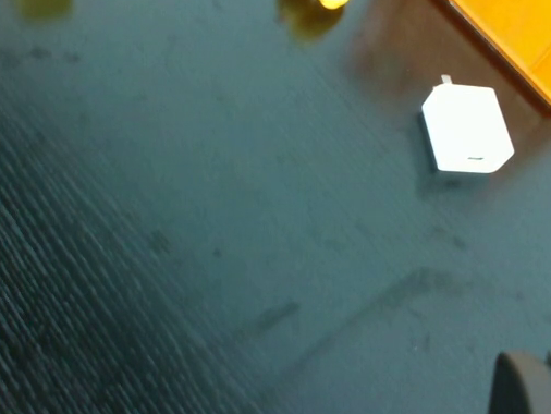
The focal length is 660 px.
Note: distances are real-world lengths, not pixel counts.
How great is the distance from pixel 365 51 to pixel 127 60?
0.171m

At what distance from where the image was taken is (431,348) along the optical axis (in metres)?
0.376

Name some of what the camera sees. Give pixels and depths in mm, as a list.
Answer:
- white charger block (468, 131): 436 mm

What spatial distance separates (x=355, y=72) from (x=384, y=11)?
7.4cm

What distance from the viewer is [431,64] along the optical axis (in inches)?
19.54

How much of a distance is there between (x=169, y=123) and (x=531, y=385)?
0.328 metres

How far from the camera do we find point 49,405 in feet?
1.006

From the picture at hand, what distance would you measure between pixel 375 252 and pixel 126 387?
16.5 cm

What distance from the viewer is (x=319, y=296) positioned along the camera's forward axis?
1.221 ft

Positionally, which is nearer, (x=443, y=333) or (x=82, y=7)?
(x=443, y=333)

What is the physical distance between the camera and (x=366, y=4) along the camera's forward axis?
20.05 inches

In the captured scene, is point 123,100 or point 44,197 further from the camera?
point 123,100

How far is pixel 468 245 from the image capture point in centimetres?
42.0

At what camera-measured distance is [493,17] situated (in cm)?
51.8

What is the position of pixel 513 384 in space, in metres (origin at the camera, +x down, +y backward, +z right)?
(0.027, -0.103, 0.037)

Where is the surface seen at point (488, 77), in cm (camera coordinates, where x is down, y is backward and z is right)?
(-9.8, -50.8, 16.2)

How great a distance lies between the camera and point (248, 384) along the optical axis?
0.336 m
